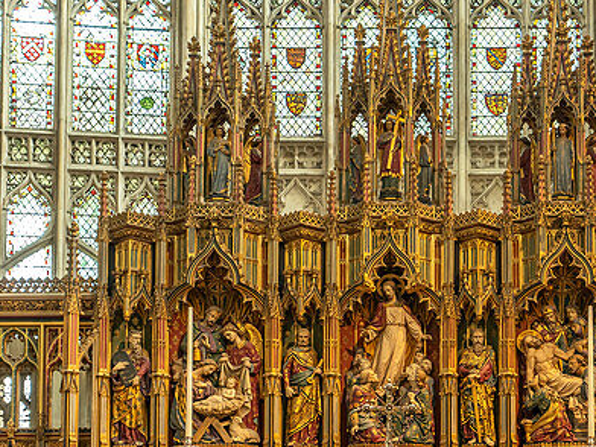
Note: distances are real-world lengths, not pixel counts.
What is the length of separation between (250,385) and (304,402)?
21.7 inches

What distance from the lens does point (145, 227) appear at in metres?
17.6

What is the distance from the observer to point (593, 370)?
54.5 feet

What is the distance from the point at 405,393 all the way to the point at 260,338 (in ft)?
4.78

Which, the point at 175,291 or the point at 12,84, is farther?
the point at 12,84

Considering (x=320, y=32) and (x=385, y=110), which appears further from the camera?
(x=320, y=32)

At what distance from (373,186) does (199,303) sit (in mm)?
1979

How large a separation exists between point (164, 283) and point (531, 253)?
3443mm

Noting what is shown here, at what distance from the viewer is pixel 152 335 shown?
17454 mm

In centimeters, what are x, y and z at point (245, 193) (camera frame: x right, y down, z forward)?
(-50, -28, 1779)

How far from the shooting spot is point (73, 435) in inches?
681

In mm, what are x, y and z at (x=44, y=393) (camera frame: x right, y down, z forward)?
(-2480, 1665, 18379)

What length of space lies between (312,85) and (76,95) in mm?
3385

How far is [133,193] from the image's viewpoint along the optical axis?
87.3 ft

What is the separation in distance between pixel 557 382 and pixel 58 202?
11.0 m

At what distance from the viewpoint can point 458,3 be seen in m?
27.0

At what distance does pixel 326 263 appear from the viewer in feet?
57.2

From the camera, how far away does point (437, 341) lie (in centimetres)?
1739

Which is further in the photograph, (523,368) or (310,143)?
(310,143)

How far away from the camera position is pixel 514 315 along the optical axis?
1722 centimetres

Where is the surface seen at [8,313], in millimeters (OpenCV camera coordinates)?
(-2833, 888, 18378)
